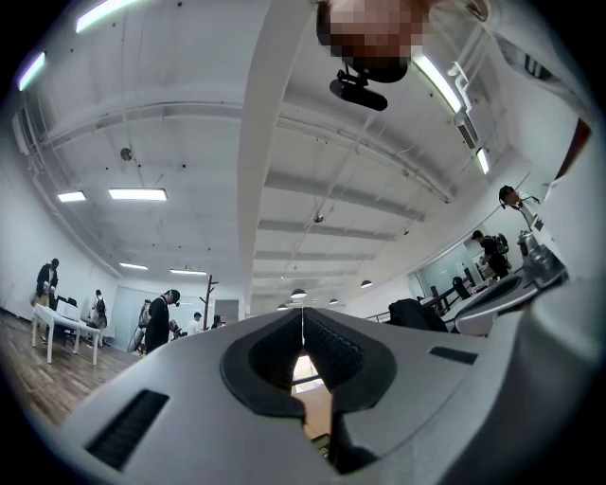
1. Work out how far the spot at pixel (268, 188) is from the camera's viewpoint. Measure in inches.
Its depth is about 116.8 inches.
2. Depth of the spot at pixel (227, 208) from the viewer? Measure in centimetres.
The spot at pixel (227, 208) sits about 320.1 centimetres away.
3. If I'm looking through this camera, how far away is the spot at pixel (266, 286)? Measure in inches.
It's 276.7 inches away.
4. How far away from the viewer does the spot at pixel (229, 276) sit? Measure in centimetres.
558.2 centimetres, roughly.
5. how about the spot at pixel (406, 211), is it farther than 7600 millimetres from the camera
no
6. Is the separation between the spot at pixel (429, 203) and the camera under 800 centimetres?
yes
